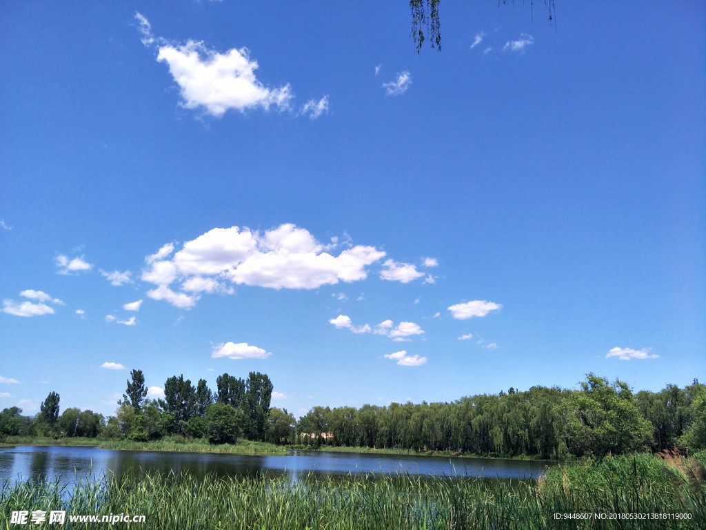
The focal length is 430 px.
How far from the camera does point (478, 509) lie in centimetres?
742

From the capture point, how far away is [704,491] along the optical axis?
4.73 m

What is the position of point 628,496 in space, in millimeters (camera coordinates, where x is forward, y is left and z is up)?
(7215, -4669, -3921)

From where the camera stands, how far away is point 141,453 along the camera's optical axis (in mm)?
56125

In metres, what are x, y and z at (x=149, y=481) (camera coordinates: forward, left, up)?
(10.34, 4.95, -5.25)

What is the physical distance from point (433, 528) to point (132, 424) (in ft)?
260

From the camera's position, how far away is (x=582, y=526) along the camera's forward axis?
22.0ft

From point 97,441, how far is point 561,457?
73030mm

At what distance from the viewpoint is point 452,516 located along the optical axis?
7668mm

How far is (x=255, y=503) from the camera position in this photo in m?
8.76

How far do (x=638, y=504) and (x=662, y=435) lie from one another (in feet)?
207

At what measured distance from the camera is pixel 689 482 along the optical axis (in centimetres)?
451

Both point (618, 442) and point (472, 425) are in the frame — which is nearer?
point (618, 442)

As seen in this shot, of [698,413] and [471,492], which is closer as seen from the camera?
[471,492]

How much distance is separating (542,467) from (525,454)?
16.8m

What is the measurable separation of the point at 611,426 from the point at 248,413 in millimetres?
58822

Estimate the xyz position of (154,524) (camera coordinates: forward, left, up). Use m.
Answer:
(7.35, 3.43, -4.47)

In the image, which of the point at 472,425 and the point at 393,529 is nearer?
the point at 393,529

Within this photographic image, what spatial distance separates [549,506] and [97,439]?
8764 centimetres

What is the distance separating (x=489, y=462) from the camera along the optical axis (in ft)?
181

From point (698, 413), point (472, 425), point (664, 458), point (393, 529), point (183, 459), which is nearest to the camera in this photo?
point (393, 529)

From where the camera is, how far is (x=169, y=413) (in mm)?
78500

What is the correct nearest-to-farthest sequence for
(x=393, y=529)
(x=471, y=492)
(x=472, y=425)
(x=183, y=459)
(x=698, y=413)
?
1. (x=393, y=529)
2. (x=471, y=492)
3. (x=698, y=413)
4. (x=183, y=459)
5. (x=472, y=425)
